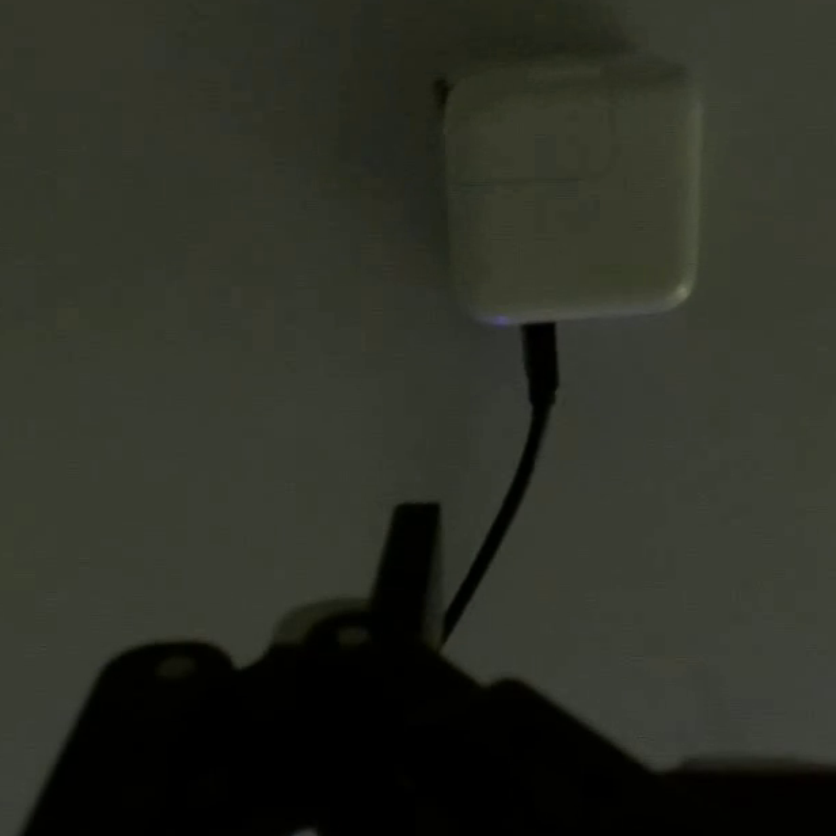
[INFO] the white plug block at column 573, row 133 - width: 0.044 m
